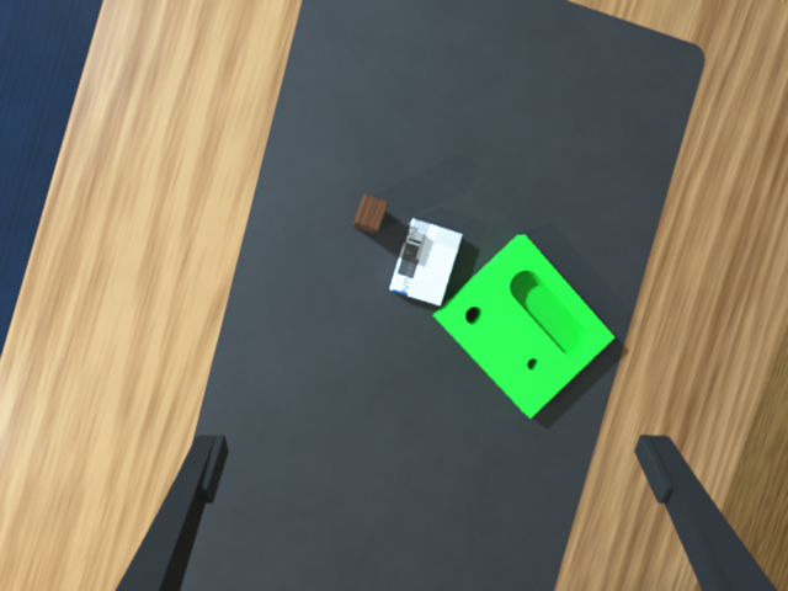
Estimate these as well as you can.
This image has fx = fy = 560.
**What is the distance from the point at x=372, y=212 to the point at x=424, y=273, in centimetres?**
7 centimeters

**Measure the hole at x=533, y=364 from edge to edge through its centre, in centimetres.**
1 centimeter

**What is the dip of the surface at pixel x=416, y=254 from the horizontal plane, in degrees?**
0 deg

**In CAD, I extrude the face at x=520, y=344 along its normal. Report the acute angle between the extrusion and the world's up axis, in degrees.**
0 deg

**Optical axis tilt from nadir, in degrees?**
8 deg

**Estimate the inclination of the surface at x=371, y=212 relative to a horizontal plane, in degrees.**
0 deg

